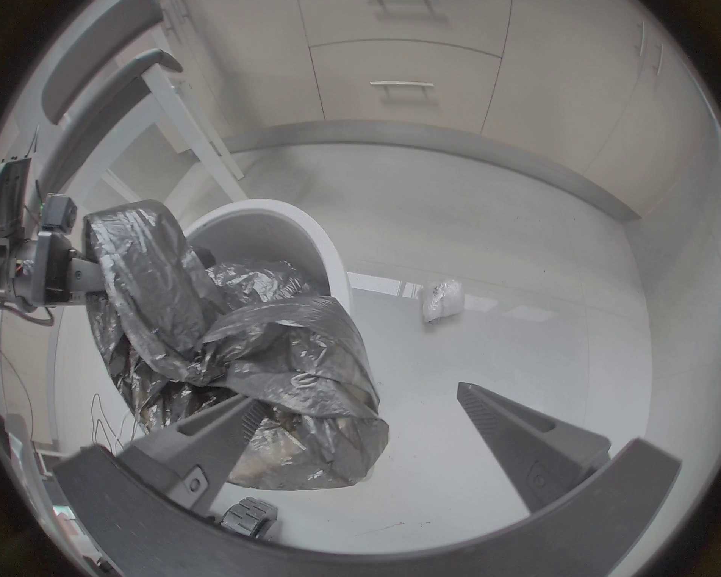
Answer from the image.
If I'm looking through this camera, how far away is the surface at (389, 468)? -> 26.2 centimetres
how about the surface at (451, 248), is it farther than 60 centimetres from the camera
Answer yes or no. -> no
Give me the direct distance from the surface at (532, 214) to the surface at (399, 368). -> 55.1 centimetres
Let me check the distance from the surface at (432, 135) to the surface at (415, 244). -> 39.3 centimetres
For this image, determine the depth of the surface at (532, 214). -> 42.1 centimetres
